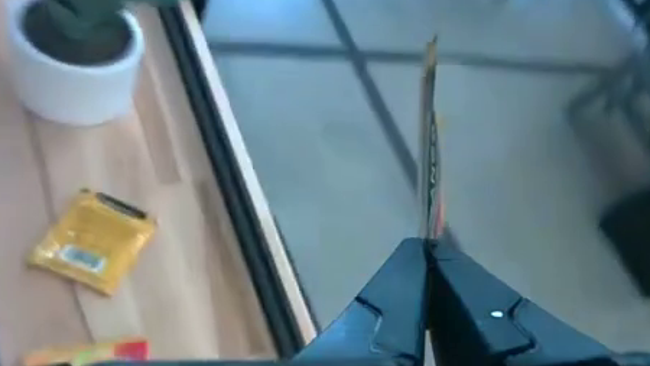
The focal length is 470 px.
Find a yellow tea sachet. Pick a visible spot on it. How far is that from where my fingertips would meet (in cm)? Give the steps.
Where the fingertips would meet: at (433, 266), depth ≈ 10.9 cm
Yellow tea sachet: at (88, 250), depth ≈ 36.7 cm
Forward = object depth - fingertip depth = 36.7 - 10.9 = 25.8 cm
Right of the fingertips ≈ -24.5 cm
Down from the fingertips ≈ 3.3 cm
Distance = √(forward² + right² + down²) = √(25.8² + (-24.5)² + 3.3²) = 35.7 cm
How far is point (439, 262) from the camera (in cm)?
9.2
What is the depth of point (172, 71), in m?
0.498
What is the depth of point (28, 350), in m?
0.322
